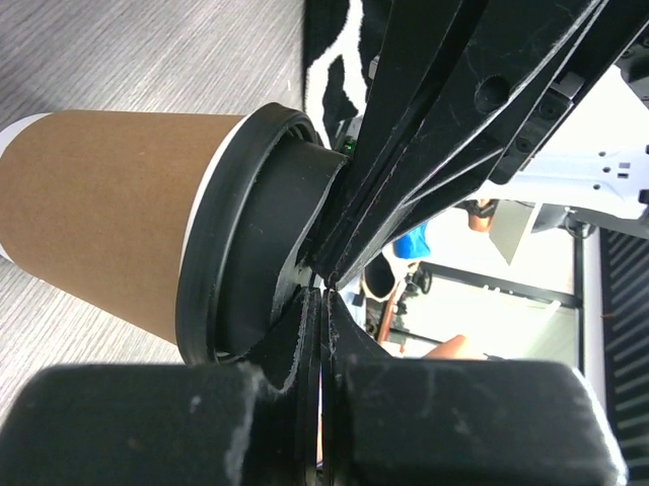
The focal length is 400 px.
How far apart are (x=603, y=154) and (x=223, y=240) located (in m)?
0.426

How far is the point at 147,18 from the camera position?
178 millimetres

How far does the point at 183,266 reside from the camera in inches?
3.83

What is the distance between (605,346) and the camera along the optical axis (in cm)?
376.3

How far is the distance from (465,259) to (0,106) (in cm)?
435.1

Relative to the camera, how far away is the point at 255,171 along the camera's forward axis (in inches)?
3.95

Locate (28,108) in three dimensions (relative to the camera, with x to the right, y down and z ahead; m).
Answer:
(-0.103, -0.048, 0.137)

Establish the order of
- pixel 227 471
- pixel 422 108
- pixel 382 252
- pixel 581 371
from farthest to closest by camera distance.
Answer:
pixel 581 371
pixel 382 252
pixel 422 108
pixel 227 471

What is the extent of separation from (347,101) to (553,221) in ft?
3.113

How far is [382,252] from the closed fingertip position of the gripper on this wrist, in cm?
80.8

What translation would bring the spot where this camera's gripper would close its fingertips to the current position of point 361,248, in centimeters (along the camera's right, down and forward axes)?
(1.5, -1.7, -1.6)

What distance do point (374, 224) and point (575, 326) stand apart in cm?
467.5

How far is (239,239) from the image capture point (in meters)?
0.100

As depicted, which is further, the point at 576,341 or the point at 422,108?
the point at 576,341

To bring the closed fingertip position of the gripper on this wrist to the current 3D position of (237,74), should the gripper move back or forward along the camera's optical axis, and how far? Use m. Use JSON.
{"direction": "forward", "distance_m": 0.110}

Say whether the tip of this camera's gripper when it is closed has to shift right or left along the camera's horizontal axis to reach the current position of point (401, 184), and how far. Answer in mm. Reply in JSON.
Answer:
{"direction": "right", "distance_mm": 27}

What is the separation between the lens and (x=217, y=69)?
0.238 meters

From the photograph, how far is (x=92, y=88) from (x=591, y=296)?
4.817 m

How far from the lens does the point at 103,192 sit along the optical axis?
0.108 meters

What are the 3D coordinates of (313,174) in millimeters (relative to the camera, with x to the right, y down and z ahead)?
(-3, -20, 112)

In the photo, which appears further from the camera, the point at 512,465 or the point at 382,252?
the point at 382,252

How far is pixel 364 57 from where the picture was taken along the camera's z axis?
0.367 meters

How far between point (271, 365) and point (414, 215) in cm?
10.1

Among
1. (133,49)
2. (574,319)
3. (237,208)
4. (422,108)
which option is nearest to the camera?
(237,208)

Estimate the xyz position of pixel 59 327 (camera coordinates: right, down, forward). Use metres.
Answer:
(-0.114, 0.035, 0.169)

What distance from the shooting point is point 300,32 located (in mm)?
339

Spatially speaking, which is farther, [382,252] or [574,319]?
[574,319]
